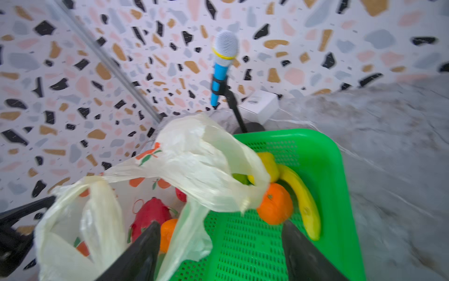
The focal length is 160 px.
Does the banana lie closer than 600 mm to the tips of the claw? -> Yes
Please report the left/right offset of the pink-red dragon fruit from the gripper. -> Left by 161 mm
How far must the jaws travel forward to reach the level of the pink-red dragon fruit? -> Approx. 194 mm
